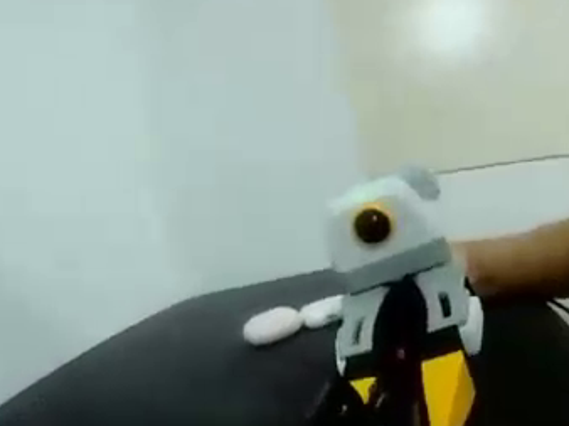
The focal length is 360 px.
How much further from the camera does pixel (143,213) appear to be than the beige panel @ (460,34)? Approximately 18.8 cm.
Find the depth of pixel (467,201). Approximately 65.4 cm.
Hey, which is nearer the camera, pixel (470,0) or pixel (175,401)? Pixel (175,401).
Pixel (202,266) or the forearm @ (536,261): which one is nearer the camera? The forearm @ (536,261).
Pixel (145,88) is how far from the camera? Approximately 89.4 cm.
What's the range from the camera to pixel (372,125)? Approximately 71.3 cm.
